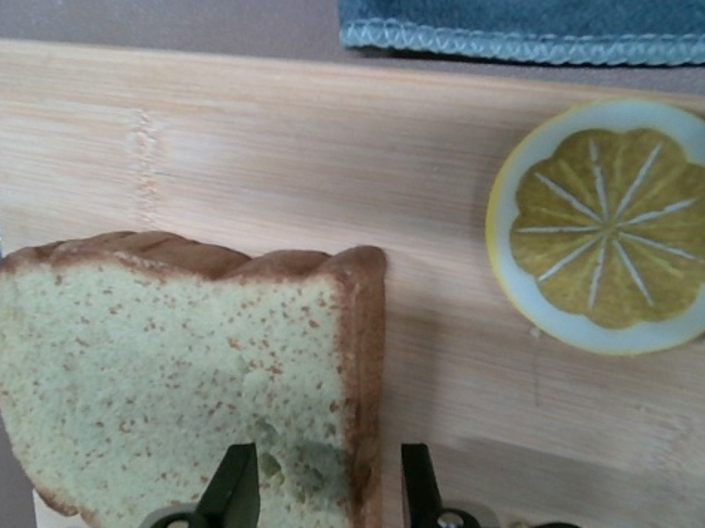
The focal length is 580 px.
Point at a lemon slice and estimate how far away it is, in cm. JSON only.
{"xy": [625, 223], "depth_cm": 12.9}
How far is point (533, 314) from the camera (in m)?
0.142
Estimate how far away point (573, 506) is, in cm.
15.6
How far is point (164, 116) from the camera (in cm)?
17.0
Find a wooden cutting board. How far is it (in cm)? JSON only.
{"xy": [249, 155], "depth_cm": 16.3}
